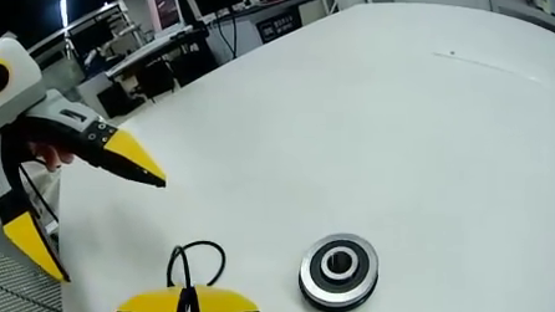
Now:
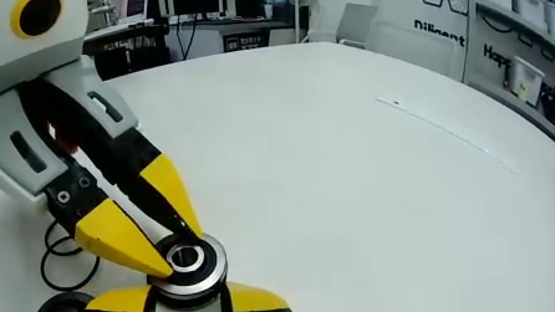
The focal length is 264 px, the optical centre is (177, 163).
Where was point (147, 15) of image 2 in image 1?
[185, 22]
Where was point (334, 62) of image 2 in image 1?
[377, 24]
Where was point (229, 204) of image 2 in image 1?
[350, 200]
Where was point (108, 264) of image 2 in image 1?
hidden
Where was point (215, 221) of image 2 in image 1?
[343, 222]
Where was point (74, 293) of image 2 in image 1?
out of view
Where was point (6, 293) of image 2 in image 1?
out of view
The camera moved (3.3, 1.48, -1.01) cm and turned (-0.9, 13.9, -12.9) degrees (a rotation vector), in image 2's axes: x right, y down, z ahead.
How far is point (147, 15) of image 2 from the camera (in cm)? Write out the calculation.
Same point in image 1: (185, 22)
Lens distortion: too large to triangulate
Depth ~ 62.4 cm
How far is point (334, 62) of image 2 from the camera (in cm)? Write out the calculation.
Same point in image 1: (377, 24)
Lens distortion: too large to triangulate
Depth ~ 54.6 cm
